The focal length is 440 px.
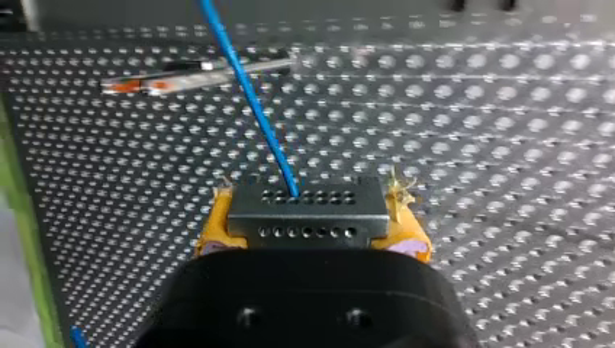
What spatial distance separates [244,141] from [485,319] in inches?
10.20

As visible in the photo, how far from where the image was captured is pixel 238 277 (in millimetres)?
83

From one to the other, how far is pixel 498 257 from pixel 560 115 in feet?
0.391

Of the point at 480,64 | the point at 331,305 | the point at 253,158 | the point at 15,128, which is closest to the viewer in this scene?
the point at 331,305

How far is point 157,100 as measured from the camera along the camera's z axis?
1.364ft

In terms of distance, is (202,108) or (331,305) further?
(202,108)

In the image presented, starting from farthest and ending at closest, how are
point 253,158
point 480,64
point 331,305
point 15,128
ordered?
1. point 15,128
2. point 253,158
3. point 480,64
4. point 331,305

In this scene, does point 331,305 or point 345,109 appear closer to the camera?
point 331,305

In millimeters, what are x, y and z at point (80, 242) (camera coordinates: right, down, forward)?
(-278, 69, 533)

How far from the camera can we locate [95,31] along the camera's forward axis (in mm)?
431

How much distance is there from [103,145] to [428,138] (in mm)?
334

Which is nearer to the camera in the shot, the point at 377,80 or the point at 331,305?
the point at 331,305

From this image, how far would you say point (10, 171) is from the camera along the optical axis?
0.548m

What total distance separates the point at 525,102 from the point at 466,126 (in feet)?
0.140

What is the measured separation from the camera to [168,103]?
1.350ft

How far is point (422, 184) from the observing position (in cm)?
35.8

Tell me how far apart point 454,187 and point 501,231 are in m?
0.049

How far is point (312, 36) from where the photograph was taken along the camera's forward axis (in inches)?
14.07

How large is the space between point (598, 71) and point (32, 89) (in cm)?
53.3

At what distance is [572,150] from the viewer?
30.6 centimetres

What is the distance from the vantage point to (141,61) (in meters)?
0.414

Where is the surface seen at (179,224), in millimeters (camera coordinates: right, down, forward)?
(-136, 40, 456)

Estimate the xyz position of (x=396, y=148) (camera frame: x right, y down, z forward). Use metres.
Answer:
(0.072, -0.031, 0.358)
